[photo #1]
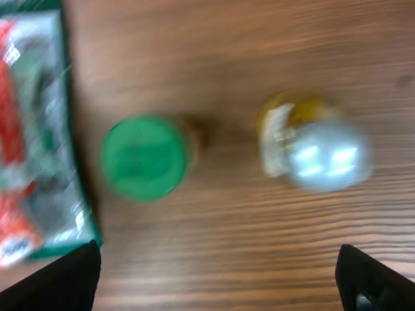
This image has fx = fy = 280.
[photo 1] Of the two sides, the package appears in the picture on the left.
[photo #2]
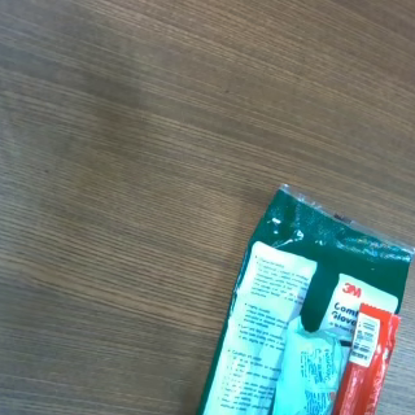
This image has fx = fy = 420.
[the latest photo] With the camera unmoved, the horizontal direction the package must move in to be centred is left.
